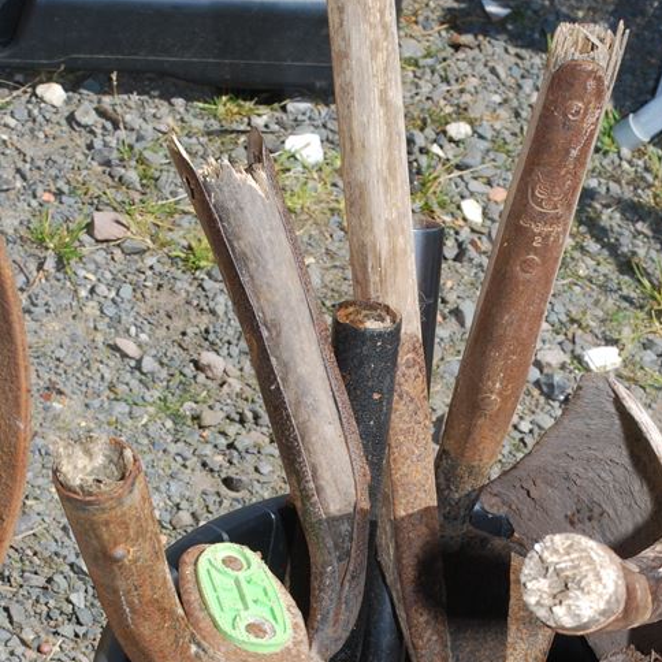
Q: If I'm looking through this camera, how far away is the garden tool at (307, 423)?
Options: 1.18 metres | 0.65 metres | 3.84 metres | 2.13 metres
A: 1.18 metres
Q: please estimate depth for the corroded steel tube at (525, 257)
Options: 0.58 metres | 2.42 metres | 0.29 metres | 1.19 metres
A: 1.19 metres
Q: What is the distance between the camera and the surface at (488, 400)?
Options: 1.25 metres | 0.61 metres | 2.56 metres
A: 1.25 metres
